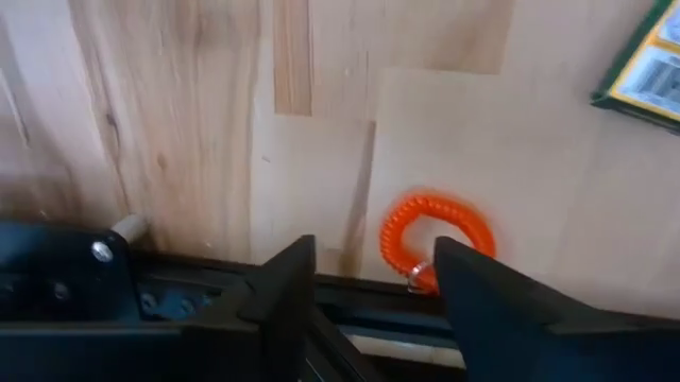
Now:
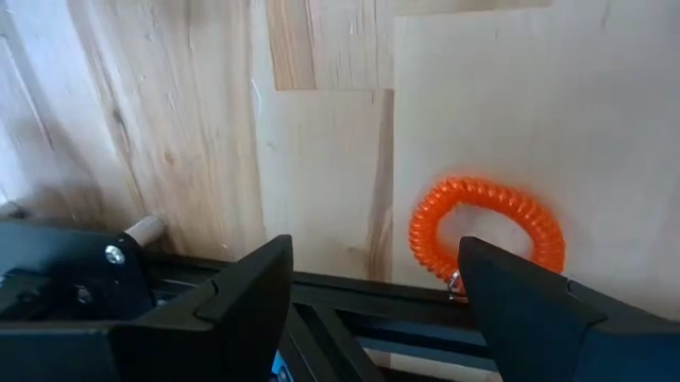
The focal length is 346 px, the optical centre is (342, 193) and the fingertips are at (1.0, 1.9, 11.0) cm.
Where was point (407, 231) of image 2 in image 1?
[378, 236]
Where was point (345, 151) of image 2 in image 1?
[331, 168]
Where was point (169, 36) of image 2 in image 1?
[176, 54]
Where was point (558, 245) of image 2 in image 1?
[491, 249]
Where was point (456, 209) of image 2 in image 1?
[418, 219]
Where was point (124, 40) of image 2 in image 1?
[129, 52]
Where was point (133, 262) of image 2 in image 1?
[121, 260]
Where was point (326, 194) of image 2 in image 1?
[311, 203]
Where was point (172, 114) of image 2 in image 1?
[171, 122]
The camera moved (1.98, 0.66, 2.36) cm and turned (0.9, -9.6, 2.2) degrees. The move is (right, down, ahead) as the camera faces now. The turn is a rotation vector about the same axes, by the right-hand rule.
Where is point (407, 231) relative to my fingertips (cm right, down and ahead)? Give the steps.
Same point in image 1: (378, 236)
Lens distortion: small
Corrected for the turn = (378, 236) rotated by (-0.9, 9.6, -2.2) degrees = (440, 240)
Parallax in x = 440 - 407 = 33 px
Pixels from centre = 440 - 342 = 98 px
Depth = (focal length * move right - pixels from centre * move ahead) / parallax = (346 * 1.98 - 98 * 2.36) / 33 = (685.08 - 231.28) / 33 = 453.8 / 33 = 13.8 cm
Right of the camera = (x - centre x) * depth / focal length = (407 - 342) * 13.8 / 346 = 2.6 cm
Down from the camera = (y - centre y) * depth / focal length = (231 - 193) * 13.8 / 346 = 1.5 cm
Offset = (right, down, depth) - fingertips = (2.6, 1.5, 13.8) - (1.0, 1.9, 11.0) = (1.6, -0.4, 2.8) cm
Would closing now pinch that exact spot? no
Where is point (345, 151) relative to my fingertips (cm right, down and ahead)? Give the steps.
Same point in image 1: (331, 168)
Lens distortion: small
Corrected for the turn = (331, 168) rotated by (-0.9, 9.6, -2.2) degrees = (388, 173)
Parallax in x = 388 - 345 = 43 px
Pixels from centre = 388 - 342 = 46 px
Depth = (focal length * move right - pixels from centre * move ahead) / parallax = (346 * 1.98 - 46 * 2.36) / 43 = (685.08 - 108.56) / 43 = 576.52 / 43 = 13.4 cm
Right of the camera = (x - centre x) * depth / focal length = (345 - 342) * 13.4 / 346 = 0.1 cm
Down from the camera = (y - centre y) * depth / focal length = (151 - 193) * 13.4 / 346 = -1.6 cm
Offset = (right, down, depth) - fingertips = (0.1, -1.6, 13.4) - (1.0, 1.9, 11.0) = (-0.9, -3.5, 2.4) cm
Would closing now pinch that exact spot? no
